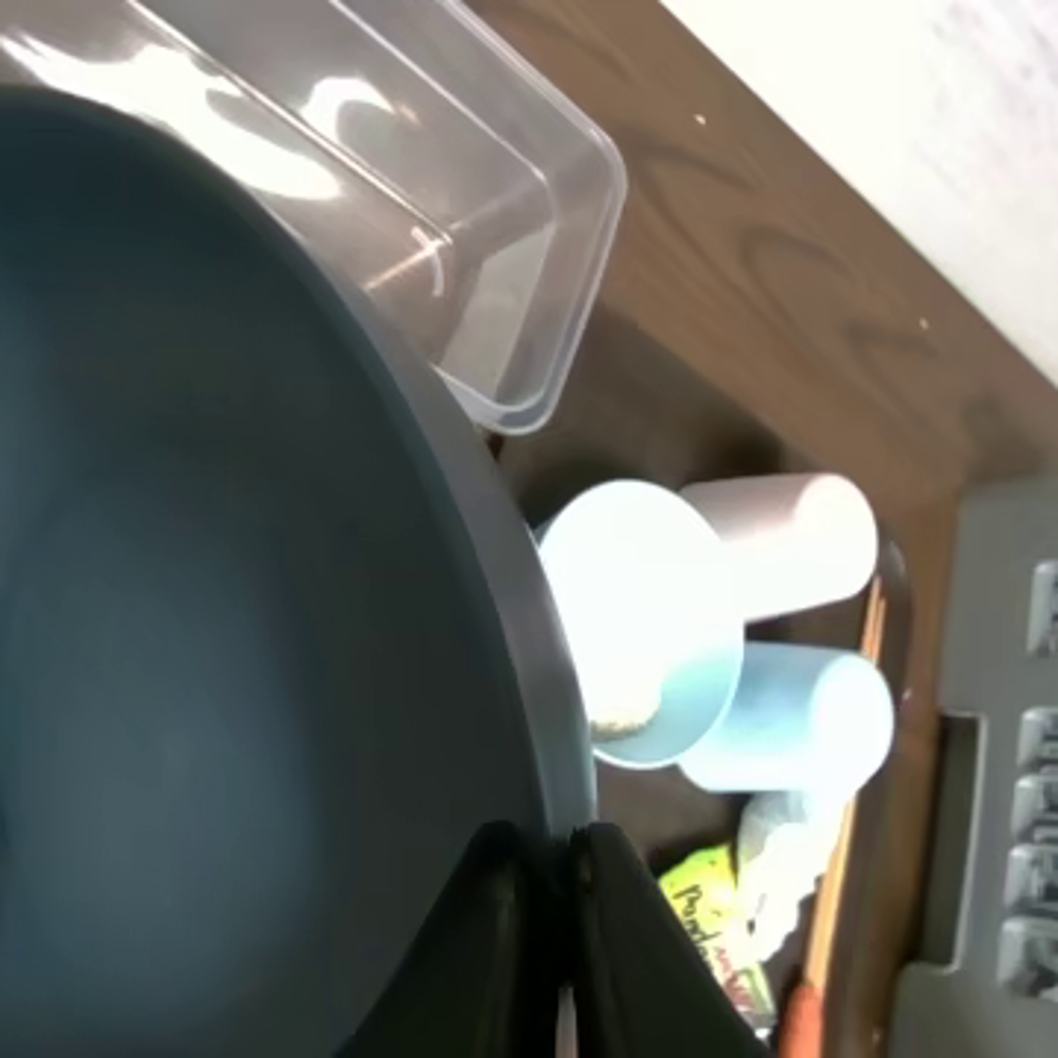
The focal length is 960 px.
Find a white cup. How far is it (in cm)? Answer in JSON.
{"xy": [794, 524], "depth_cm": 41.9}
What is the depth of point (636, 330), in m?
0.478
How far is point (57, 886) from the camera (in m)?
0.149
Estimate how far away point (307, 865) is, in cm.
12.8
